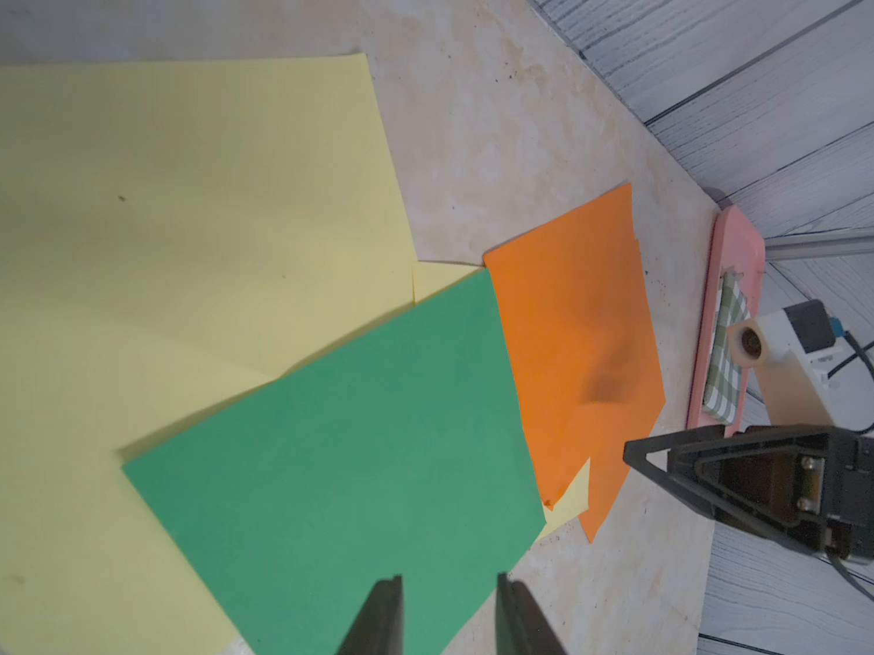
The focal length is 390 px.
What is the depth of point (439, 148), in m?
0.200
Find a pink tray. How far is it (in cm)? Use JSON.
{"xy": [738, 241], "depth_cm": 50.6}
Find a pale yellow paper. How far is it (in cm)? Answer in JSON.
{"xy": [572, 505], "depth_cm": 32.9}
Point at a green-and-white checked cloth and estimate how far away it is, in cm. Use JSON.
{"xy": [723, 376], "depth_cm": 51.7}
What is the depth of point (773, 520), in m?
0.202
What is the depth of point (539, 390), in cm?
28.1
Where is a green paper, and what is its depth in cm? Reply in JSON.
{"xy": [362, 474], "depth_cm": 19.1}
